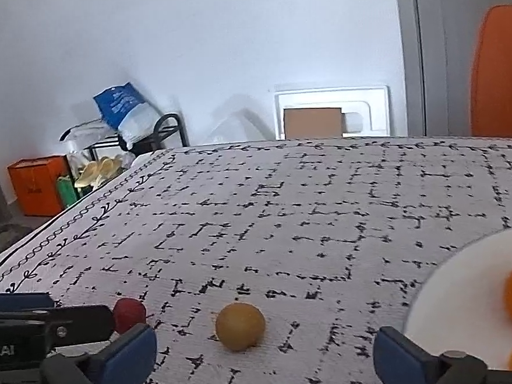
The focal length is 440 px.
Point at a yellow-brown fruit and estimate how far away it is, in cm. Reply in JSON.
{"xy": [240, 325], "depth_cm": 22.8}
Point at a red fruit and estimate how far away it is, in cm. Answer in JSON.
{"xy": [129, 312], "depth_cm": 25.0}
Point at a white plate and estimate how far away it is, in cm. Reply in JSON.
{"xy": [455, 274], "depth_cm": 20.4}
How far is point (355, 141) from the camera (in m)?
0.494
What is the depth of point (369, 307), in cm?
24.5
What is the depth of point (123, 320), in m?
0.247
